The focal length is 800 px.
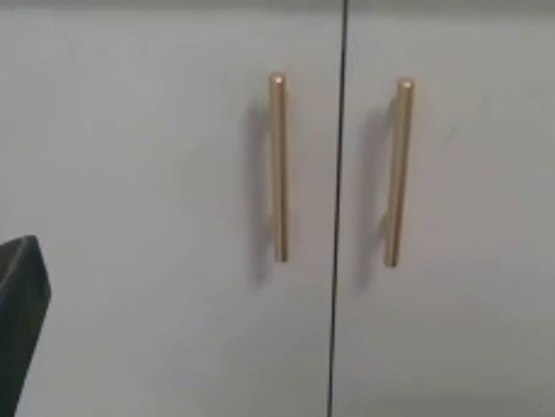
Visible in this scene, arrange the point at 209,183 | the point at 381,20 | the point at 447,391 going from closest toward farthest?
the point at 381,20, the point at 209,183, the point at 447,391

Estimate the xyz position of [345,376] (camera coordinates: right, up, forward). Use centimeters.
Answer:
(5.9, -15.0, 67.9)

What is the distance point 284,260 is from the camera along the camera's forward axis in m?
0.572

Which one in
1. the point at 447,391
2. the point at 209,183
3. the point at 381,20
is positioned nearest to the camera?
the point at 381,20

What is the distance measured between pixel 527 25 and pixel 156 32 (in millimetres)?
231

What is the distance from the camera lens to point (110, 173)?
1.895ft

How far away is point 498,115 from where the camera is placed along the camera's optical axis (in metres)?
0.526

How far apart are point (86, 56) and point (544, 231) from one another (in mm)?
346

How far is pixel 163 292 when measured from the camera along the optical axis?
0.639 m

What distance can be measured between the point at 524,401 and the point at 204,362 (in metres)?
0.287

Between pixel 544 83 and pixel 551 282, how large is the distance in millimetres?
169

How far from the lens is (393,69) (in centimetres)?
51.5

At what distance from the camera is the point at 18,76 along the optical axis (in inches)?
21.23

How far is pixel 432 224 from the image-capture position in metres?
0.580

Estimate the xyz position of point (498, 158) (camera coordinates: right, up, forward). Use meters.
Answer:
(0.151, 0.033, 0.544)

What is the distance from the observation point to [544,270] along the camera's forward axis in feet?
1.954

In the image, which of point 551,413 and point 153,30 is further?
point 551,413

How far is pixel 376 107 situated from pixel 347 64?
0.037 metres

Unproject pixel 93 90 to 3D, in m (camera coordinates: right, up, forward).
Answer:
(-0.125, 0.078, 0.541)

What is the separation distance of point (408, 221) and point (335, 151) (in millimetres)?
79

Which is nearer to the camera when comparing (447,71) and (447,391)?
(447,71)

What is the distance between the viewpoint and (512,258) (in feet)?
1.937
